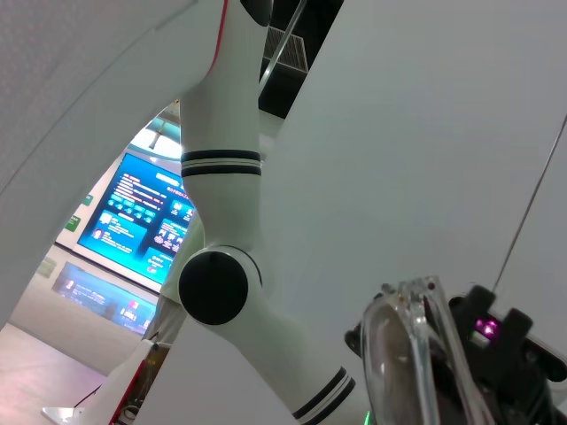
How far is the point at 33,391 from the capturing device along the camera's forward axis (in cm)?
206.3

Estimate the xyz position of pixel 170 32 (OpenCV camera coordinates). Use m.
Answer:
(-0.067, -0.103, 0.304)

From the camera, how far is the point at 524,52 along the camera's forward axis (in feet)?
2.596

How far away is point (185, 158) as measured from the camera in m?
0.435

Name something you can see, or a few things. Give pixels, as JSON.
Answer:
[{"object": "glasses", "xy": [412, 354]}]

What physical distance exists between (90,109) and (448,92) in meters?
0.631

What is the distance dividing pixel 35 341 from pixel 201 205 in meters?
2.402

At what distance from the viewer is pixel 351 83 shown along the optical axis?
32.01 inches

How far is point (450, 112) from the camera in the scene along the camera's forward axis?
30.89 inches

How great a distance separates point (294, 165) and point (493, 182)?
0.282m

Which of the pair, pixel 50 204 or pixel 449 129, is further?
pixel 449 129

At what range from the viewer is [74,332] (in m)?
2.793

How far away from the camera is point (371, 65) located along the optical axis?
0.816 m

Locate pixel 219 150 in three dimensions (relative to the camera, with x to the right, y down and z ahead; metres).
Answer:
(-0.056, -0.050, 0.423)

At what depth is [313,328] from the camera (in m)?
0.740

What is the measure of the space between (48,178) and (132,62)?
0.074m

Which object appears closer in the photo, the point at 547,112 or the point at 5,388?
the point at 547,112

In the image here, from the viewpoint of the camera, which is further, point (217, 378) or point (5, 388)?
point (5, 388)
